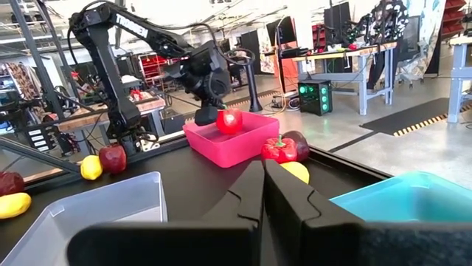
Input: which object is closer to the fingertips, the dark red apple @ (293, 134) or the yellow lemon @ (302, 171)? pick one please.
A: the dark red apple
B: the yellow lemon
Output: B
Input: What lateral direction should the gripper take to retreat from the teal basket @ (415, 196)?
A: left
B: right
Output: A
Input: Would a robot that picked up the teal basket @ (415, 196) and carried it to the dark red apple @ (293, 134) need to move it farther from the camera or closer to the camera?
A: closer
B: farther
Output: B
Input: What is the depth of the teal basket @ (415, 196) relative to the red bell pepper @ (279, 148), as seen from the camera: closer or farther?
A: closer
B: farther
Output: A
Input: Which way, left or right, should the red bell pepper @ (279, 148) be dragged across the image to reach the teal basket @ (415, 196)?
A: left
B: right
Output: B
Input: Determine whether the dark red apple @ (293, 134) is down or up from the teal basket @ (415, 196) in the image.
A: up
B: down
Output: A
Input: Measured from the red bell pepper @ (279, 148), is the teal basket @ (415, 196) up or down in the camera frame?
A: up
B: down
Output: B
